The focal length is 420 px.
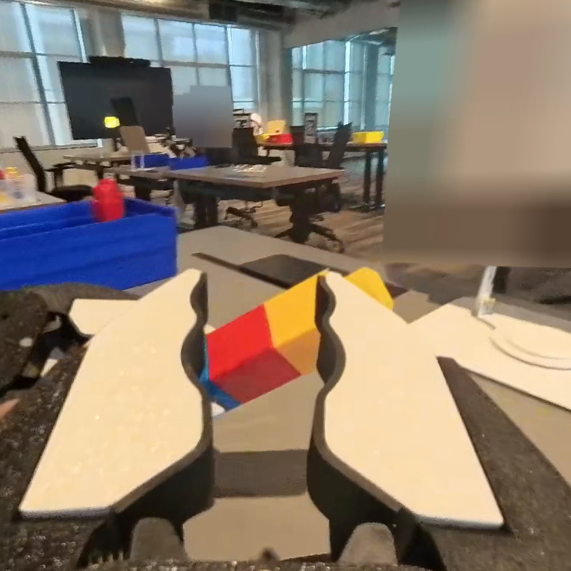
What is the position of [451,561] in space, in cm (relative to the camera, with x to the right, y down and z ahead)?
(2.2, 3.7, 5.6)

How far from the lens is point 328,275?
4.65 inches

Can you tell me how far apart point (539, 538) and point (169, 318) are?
0.260 feet

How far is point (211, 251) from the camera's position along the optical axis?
2.532 ft

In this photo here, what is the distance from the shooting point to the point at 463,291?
0.564 m

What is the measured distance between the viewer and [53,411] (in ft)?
0.239

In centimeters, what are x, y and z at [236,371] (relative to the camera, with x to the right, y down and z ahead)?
(-2.5, 4.3, 20.5)

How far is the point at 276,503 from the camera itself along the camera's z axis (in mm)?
248

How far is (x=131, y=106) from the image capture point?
3490 millimetres

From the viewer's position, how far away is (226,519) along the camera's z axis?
23.7cm

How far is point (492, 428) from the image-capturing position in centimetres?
7.5

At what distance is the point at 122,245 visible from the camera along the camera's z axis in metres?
0.566

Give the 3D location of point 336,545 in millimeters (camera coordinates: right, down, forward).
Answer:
(26, 138, 219)
